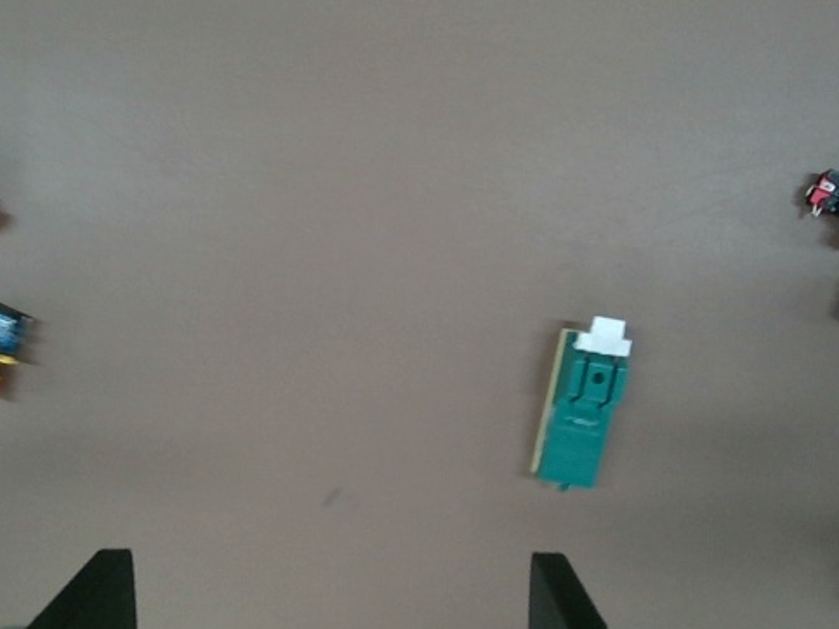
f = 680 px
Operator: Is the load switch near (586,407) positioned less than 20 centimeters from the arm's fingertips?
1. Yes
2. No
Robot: 2
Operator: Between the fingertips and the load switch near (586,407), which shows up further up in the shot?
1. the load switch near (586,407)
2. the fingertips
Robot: 1
